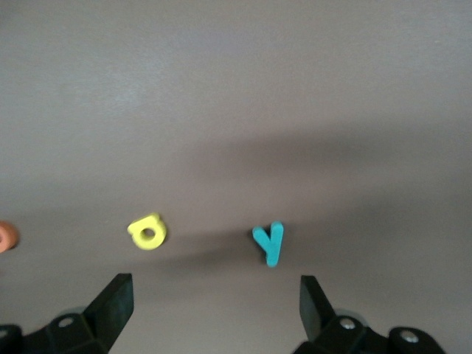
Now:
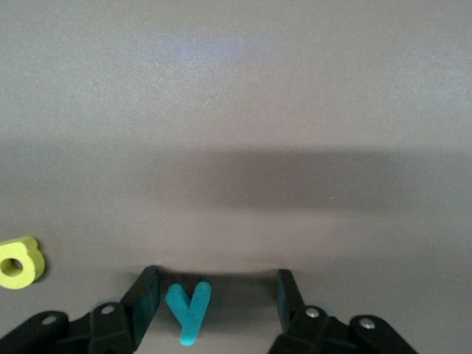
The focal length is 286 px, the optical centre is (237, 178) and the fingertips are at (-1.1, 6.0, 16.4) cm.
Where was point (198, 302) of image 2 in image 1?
[275, 234]
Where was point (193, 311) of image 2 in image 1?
[273, 242]
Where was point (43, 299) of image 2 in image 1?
[171, 254]
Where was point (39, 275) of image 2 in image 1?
[165, 237]
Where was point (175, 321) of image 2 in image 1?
[262, 251]
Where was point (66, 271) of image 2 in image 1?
[181, 232]
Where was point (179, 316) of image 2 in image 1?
[265, 247]
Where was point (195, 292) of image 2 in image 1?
[272, 229]
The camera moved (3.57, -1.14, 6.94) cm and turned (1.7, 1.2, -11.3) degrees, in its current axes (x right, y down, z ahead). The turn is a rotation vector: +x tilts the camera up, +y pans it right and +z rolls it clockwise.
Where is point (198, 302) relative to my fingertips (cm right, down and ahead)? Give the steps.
Match in image 1: (275, 234)
Lens distortion: small
Corrected for the turn = (275, 234) rotated by (-1.7, -1.2, 11.3) degrees = (257, 249)
Shift in x = 257 − 198 = 59 px
Pixels from centre = 257 − 237 = 20 px
Depth = (focal length × move right − pixels from centre × move ahead) ÷ shift = (286 × 3.57 − 20 × 6.94) ÷ 59 = (1021.02 − 138.8) ÷ 59 = 882.22 ÷ 59 = 15.0 cm
Right of the camera = (x − centre x) × depth ÷ focal length = (198 − 237) × 15.0 ÷ 286 = -2.0 cm
Down from the camera = (y − centre y) × depth ÷ focal length = (302 − 178) × 15.0 ÷ 286 = 6.5 cm
From the fingertips = (right, down, depth) − fingertips = (-2.0, 6.5, 15.0) − (-1.1, 6.0, 16.4) = (-0.9, 0.5, -1.4) cm
Between the fingers? yes
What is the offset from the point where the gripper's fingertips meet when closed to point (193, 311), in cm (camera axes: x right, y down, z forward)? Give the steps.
Match in image 1: (273, 242)
Lens distortion: small
Corrected for the turn = (273, 242) rotated by (-1.7, -1.2, 11.3) degrees = (253, 256)
Shift in x = 253 − 193 = 60 px
Pixels from centre = 253 − 237 = 16 px
Depth = (focal length × move right − pixels from centre × move ahead) ÷ shift = (286 × 3.57 − 16 × 6.94) ÷ 60 = (1021.02 − 111.04) ÷ 60 = 909.98 ÷ 60 = 15.2 cm
Right of the camera = (x − centre x) × depth ÷ focal length = (193 − 237) × 15.2 ÷ 286 = -2.3 cm
Down from the camera = (y − centre y) × depth ÷ focal length = (311 − 178) × 15.2 ÷ 286 = 7.1 cm
From the fingertips = (right, down, depth) − fingertips = (-2.3, 7.1, 15.2) − (-1.1, 6.0, 16.4) = (-1.2, 1.1, -1.2) cm
Between the fingers? maybe
